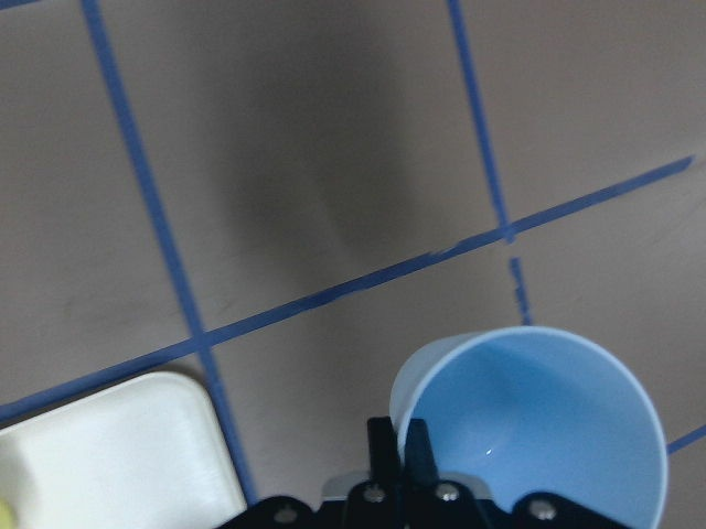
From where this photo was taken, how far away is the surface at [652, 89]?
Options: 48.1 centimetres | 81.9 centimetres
48.1 centimetres
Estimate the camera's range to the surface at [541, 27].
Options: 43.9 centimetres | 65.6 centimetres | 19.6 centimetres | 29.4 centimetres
43.9 centimetres
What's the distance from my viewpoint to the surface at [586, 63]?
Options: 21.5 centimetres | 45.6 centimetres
45.6 centimetres
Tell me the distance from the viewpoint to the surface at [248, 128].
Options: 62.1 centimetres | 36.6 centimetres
36.6 centimetres
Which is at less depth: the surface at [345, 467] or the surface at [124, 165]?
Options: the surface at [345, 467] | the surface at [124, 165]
the surface at [124, 165]
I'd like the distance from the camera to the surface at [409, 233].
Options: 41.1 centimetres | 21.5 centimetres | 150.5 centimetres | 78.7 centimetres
41.1 centimetres
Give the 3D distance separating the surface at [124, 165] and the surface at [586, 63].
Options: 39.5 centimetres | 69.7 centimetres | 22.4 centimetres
39.5 centimetres
